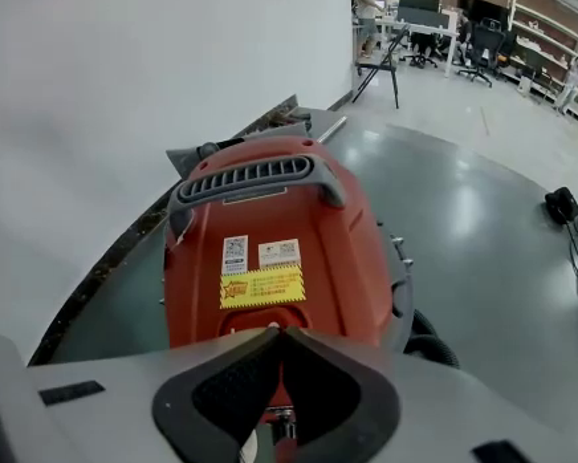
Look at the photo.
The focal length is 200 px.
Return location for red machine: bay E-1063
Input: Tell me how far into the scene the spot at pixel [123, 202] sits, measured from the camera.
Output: 64.2 cm
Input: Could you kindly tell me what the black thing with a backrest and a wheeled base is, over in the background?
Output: An office chair
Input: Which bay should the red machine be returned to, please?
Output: E-1063
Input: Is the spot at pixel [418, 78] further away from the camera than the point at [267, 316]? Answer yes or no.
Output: yes
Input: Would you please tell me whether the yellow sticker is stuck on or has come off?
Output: Stuck on
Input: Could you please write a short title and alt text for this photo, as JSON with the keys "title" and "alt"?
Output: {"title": "Red machine beside a white wall", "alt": "A gripper's view of a red machine with a grey handle and several stickers, on a grey-green surface beside a white wall, with office furniture in the background."}
